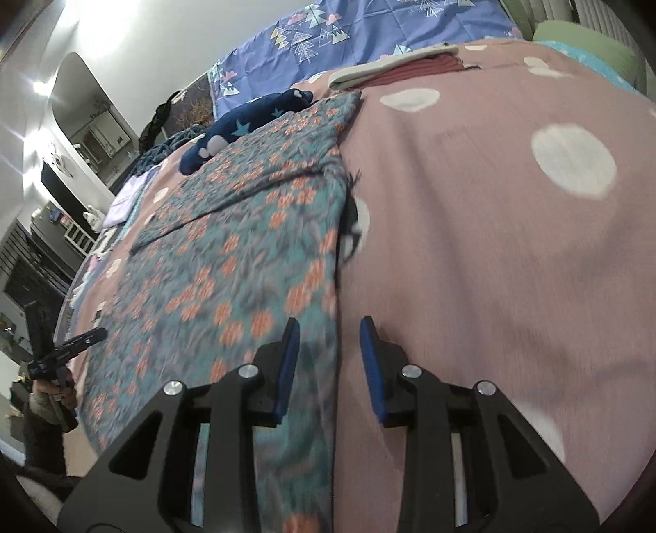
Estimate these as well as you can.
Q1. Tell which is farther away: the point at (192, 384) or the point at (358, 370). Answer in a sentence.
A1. Comparing the point at (358, 370) and the point at (192, 384), the more distant object is the point at (192, 384).

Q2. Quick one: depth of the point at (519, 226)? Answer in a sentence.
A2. From where the picture was taken, the point at (519, 226) is about 0.103 metres away.

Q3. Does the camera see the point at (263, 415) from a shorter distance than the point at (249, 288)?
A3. yes

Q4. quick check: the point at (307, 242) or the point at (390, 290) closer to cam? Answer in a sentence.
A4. Between the point at (307, 242) and the point at (390, 290), the one that comes first in depth is the point at (390, 290).

